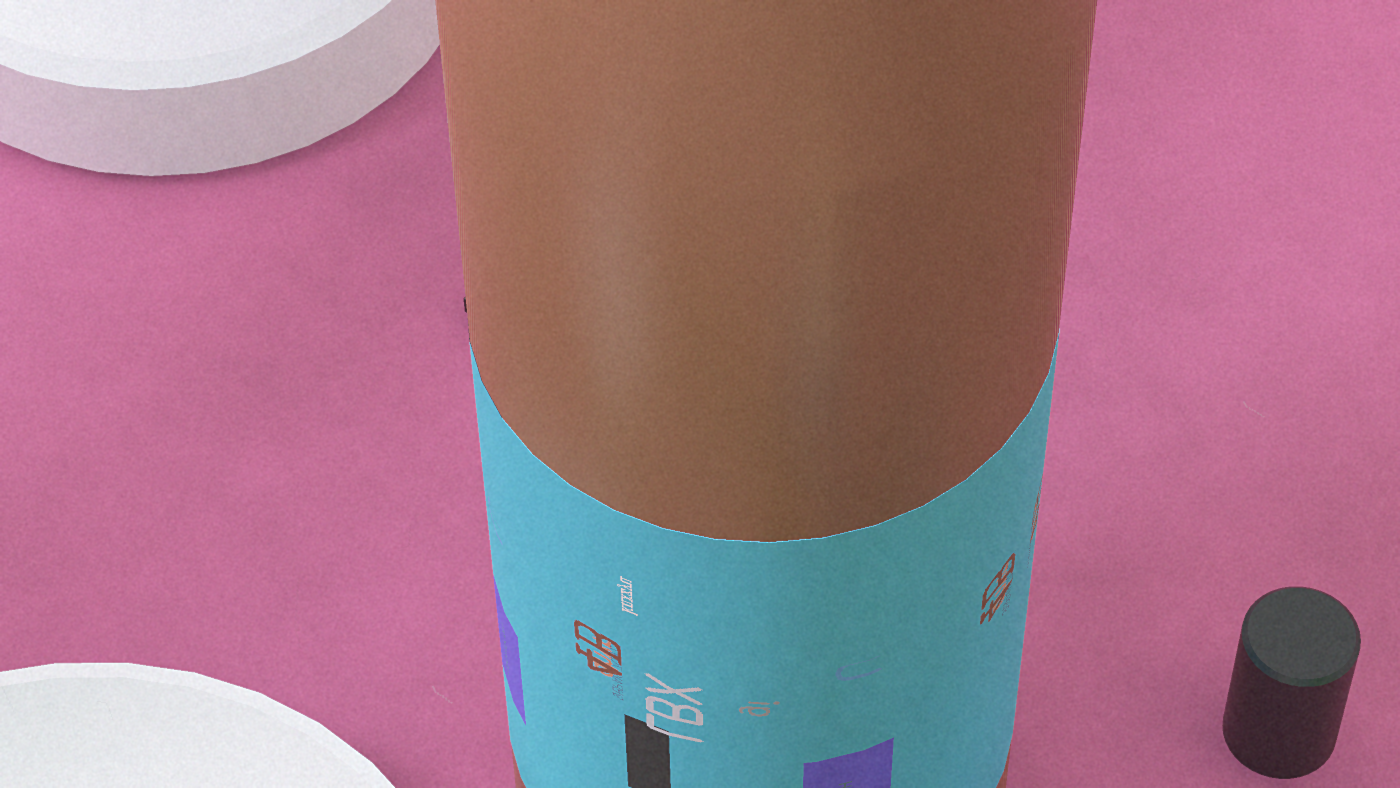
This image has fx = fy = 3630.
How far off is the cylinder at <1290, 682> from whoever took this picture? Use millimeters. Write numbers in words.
six hundred forty millimetres
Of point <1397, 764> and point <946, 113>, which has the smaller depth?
point <946, 113>
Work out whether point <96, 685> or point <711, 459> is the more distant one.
point <96, 685>
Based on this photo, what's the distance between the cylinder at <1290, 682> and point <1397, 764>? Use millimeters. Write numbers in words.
forty-one millimetres
